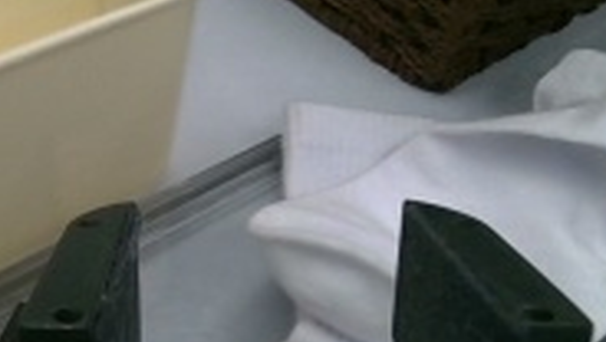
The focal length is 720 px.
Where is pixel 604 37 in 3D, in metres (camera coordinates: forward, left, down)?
(0.341, -0.130, -0.058)

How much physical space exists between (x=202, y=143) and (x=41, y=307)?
182 mm

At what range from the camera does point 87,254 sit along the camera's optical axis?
0.087 metres

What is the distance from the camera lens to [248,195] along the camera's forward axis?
0.239 m

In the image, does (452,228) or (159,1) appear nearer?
(452,228)

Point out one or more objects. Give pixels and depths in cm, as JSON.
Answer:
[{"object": "sock", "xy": [485, 179], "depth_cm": 22.4}]

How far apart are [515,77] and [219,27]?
4.83 inches

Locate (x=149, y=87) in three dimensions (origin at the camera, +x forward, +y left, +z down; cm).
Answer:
(19.5, 4.3, -2.3)

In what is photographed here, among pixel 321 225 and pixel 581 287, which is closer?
pixel 321 225

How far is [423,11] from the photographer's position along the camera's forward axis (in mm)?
275

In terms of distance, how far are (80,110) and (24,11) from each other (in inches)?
2.66

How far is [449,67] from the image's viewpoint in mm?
283

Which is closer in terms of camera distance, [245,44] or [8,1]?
[8,1]

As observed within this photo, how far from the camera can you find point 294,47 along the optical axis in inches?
11.82

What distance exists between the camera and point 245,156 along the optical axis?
24.7 cm

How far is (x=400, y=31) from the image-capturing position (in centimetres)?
28.6

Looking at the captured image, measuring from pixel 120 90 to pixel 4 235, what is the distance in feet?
0.169

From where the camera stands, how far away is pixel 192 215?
0.228 m
